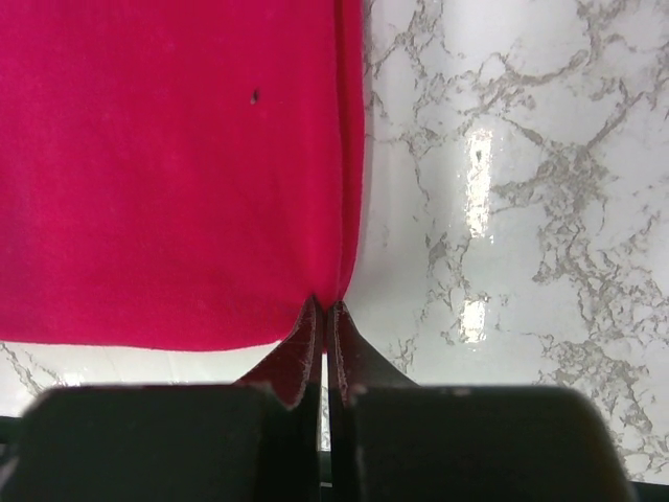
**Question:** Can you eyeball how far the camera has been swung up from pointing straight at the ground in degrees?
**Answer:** 21

